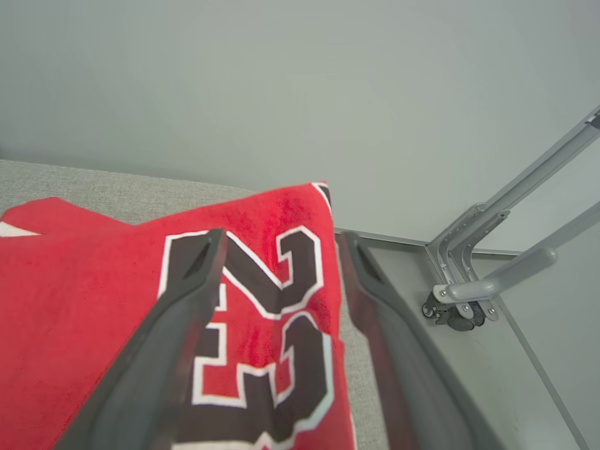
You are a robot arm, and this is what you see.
* **depth at the point at 535,63:** 19.8 inches
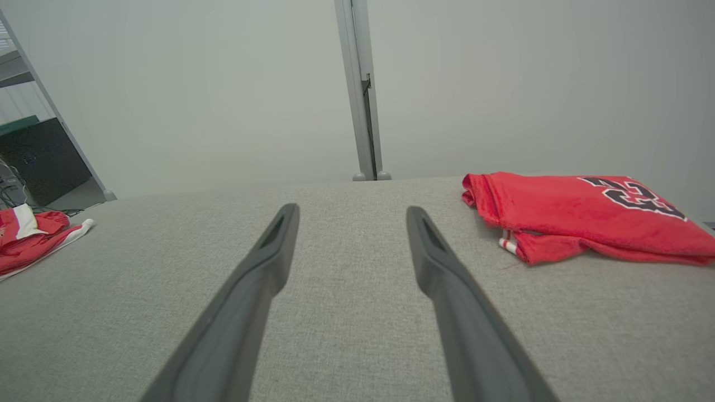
* **depth at the point at 93,330:** 10.4 inches
